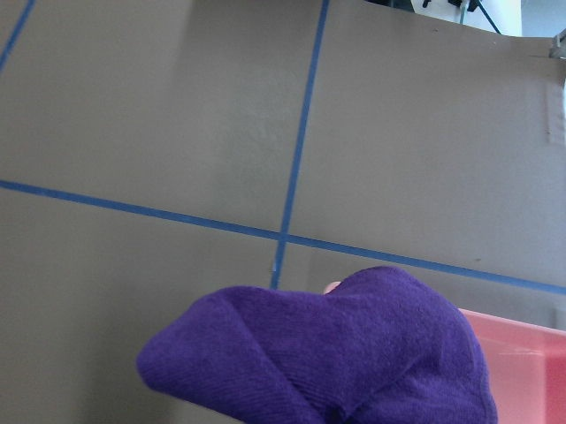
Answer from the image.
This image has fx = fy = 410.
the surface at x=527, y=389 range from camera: 49.0 cm.
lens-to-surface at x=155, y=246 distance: 48.5 cm.
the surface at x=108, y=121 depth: 52.2 cm.
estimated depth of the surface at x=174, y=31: 57.5 cm.
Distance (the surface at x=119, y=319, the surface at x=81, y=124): 24.8 cm.
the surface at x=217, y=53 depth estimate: 57.3 cm.
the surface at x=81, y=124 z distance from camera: 51.6 cm.
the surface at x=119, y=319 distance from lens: 45.6 cm.
